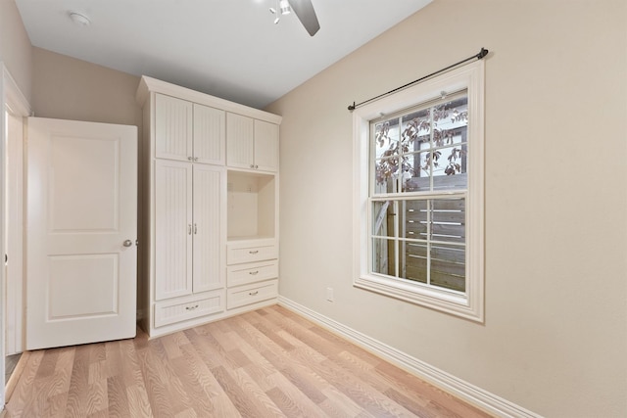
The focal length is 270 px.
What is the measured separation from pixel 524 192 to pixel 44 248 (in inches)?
143

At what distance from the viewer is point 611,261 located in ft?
4.17

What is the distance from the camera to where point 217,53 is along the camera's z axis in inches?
100

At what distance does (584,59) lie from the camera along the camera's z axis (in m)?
1.35

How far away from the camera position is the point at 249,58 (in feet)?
8.65

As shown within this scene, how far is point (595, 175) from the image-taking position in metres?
1.32

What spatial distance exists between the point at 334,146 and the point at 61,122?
2.47 m

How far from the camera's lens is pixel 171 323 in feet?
8.74

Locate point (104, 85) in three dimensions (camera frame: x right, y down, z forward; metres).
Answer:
(-2.19, -1.29, 2.81)

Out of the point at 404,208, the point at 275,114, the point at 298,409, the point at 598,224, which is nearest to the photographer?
the point at 598,224

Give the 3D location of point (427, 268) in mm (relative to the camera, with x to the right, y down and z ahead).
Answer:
(901, 472, 2121)

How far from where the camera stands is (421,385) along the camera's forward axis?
1.89 metres

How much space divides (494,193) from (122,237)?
308 cm

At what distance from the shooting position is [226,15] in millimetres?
2059

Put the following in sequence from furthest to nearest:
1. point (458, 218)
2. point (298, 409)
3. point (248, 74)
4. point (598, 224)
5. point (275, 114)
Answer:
point (275, 114)
point (248, 74)
point (458, 218)
point (298, 409)
point (598, 224)

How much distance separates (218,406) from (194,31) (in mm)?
2794

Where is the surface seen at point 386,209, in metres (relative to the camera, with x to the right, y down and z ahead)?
(0.66, 0.00, 2.44)

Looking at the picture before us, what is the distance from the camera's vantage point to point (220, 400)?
5.67 ft

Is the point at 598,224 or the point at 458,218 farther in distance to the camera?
the point at 458,218

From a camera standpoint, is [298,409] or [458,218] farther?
[458,218]

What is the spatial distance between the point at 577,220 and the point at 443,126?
1033 mm

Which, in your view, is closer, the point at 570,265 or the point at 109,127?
the point at 570,265

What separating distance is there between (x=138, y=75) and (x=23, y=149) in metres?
1.30
